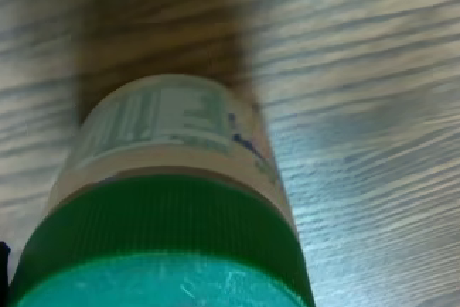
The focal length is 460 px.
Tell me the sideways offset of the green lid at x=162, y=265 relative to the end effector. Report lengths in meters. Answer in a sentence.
The lateral offset of the green lid at x=162, y=265 from the gripper fingertips is 0.014 meters left.

